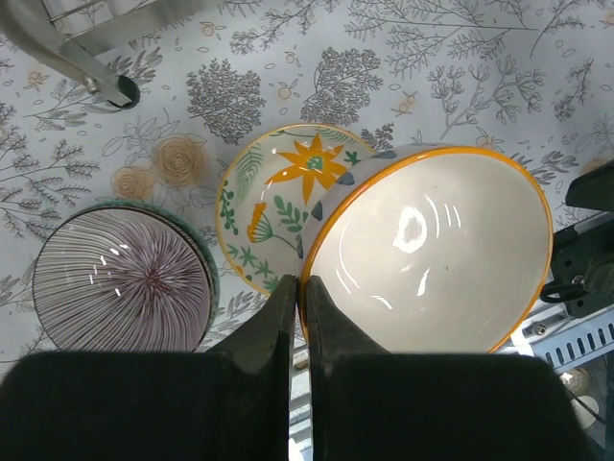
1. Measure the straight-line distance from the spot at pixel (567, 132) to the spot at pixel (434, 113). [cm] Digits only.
12.0
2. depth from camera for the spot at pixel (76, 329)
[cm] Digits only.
25.0
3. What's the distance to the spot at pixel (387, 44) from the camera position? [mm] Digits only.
291
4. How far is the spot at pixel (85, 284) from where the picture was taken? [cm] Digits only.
26.3
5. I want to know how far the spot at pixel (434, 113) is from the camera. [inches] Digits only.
11.9
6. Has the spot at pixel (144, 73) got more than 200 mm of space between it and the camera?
yes
